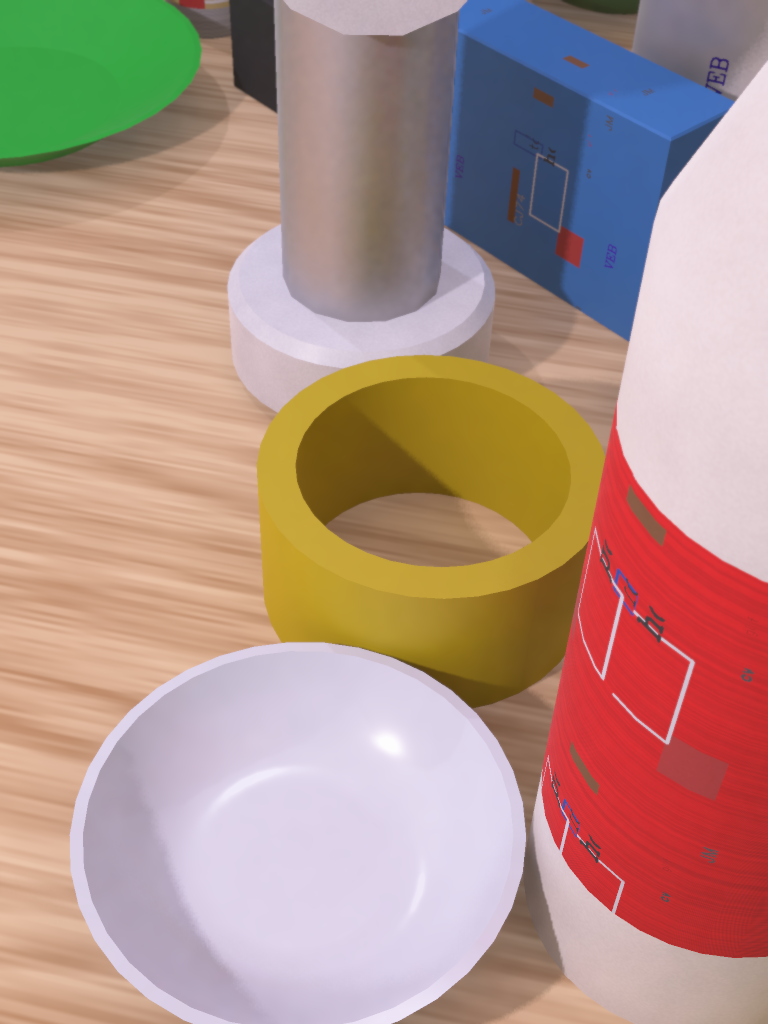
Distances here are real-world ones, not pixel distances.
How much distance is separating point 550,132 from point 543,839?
265 millimetres

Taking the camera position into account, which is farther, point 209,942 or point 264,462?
point 264,462

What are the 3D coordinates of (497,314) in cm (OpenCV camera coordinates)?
(4.3, -7.4, 49.0)

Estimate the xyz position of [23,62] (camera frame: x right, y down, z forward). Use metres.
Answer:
(-0.168, -0.210, 0.610)

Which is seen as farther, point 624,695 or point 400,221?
point 400,221

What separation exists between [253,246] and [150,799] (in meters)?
0.209

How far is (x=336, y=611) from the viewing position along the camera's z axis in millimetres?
342

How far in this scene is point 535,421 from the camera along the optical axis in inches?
14.94

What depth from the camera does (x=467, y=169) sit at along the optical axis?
50.4 centimetres

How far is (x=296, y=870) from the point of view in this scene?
0.322 meters

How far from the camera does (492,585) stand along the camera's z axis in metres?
0.330

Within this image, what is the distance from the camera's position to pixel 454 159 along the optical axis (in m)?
0.507

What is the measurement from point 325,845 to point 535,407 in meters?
0.138

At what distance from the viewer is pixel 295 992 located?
29.7cm

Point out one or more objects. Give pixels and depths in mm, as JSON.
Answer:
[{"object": "bowl", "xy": [297, 839], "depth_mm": 328}]

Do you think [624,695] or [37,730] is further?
[37,730]

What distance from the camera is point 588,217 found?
46.6 cm

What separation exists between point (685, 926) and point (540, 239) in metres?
0.292
